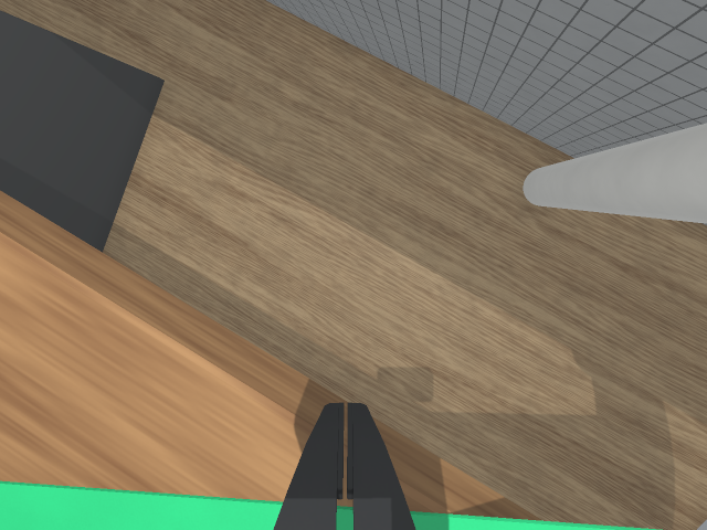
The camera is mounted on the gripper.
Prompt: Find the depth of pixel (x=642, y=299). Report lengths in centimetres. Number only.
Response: 95.6

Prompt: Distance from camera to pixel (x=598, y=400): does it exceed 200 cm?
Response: No.

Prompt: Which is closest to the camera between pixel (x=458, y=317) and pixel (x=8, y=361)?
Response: pixel (x=8, y=361)

